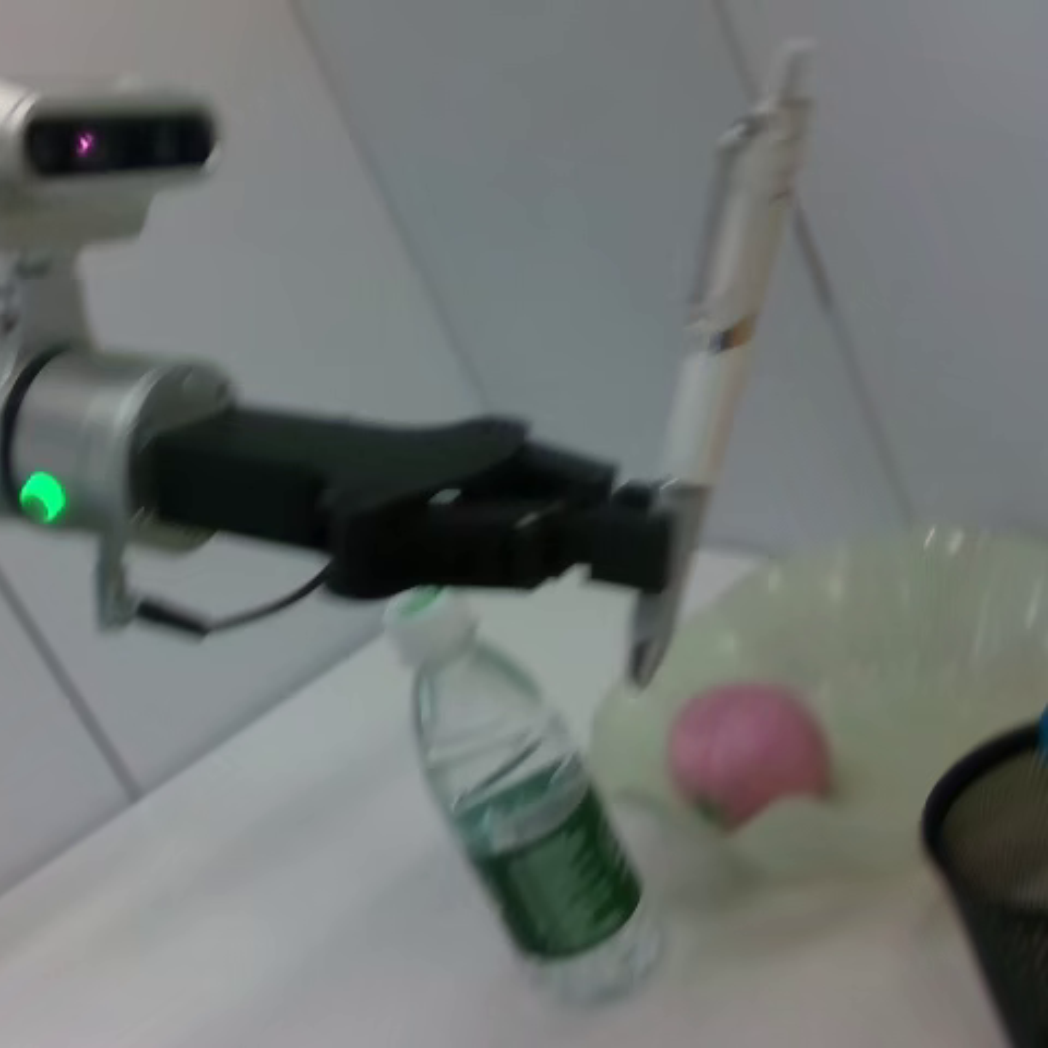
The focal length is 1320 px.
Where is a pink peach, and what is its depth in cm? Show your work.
Position in the image: (752, 747)
Opposite edges: (671, 777), (816, 725)
Size in pixels = √((816 − 671)² + (777 − 725)²) = 154 px
True size ≈ 6.5 cm
Distance = focal length × true size ÷ size in pixels = 1320 × 6.5 ÷ 154 = 55.7 cm
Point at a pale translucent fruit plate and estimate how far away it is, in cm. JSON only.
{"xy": [907, 621], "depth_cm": 62.9}
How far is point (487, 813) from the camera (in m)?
0.510
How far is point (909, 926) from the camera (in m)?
0.493
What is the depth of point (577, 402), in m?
0.915
